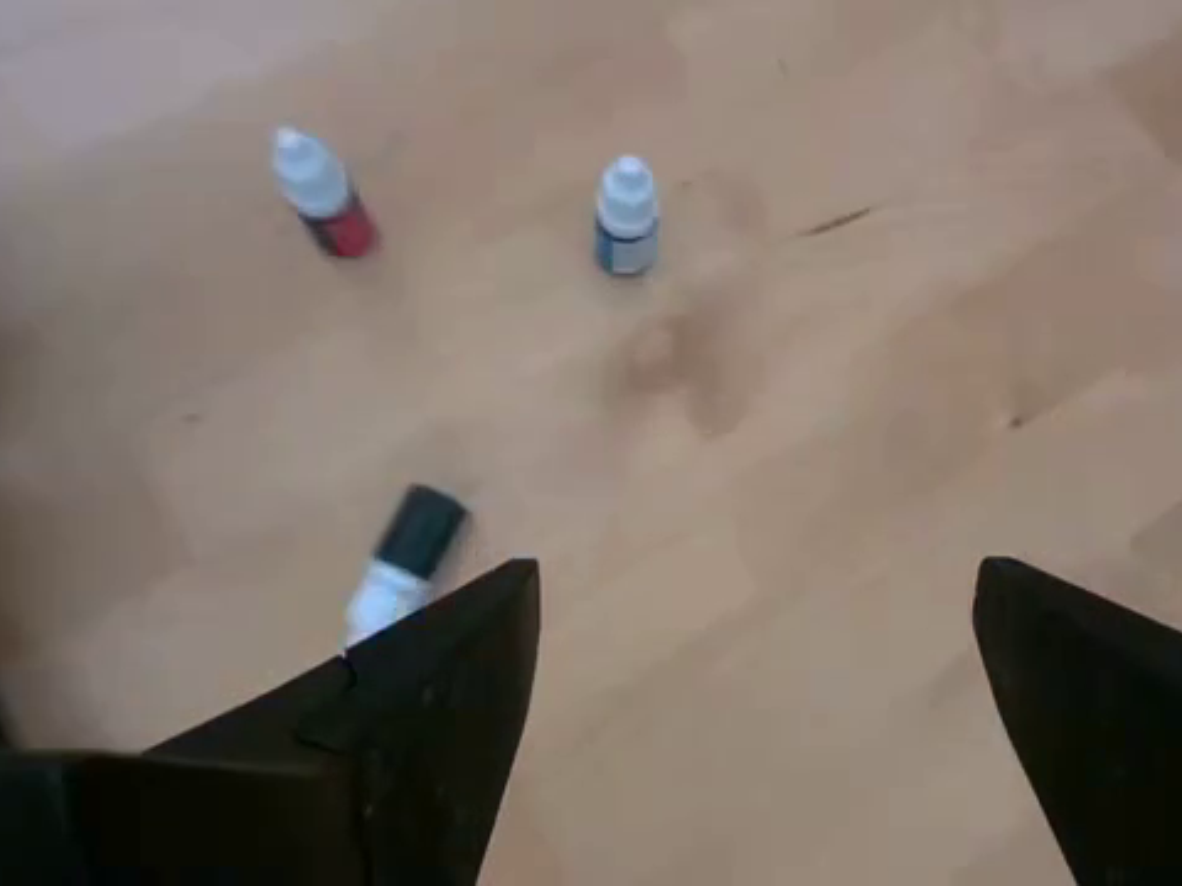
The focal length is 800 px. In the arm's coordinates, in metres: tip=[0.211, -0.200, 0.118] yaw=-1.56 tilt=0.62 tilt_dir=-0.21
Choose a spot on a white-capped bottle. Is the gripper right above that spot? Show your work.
White-capped bottle: pixel (629, 188)
Where the gripper would land: (629, 626)
Error right in the picture ≈ -0.005 m
Error up in the picture ≈ 0.117 m
Picture right, in the arm's axes = (cos(yaw), sin(yaw)) = (cos(-1.56), sin(-1.56)) = (0.011, -1.000)
Picture up, in the arm's axes = (-sin(yaw), cos(yaw)) = (1.000, 0.011)
Move = error right · picture right + error up · picture up = -0.005 · (0.011, -1.000) + 0.117 · (1.000, 0.011) = (0.117, 0.006) m
Goal = tip + move = (0.211, -0.200) + (0.117, 0.006) = (0.328, -0.194) m
Length of the move = √(0.117² + 0.006²) = 0.117 m
Lined up (within 0.02 m)? 0.117 ≥ 0.02, so no
